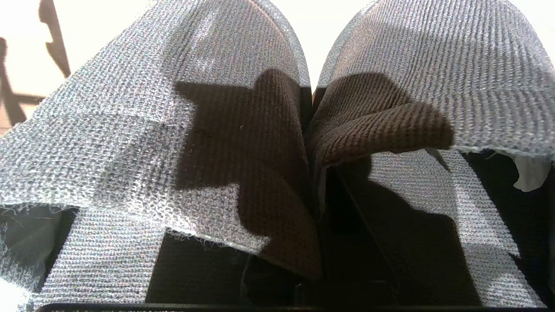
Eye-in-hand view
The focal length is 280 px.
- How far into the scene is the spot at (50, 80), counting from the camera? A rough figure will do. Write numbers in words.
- forty centimetres
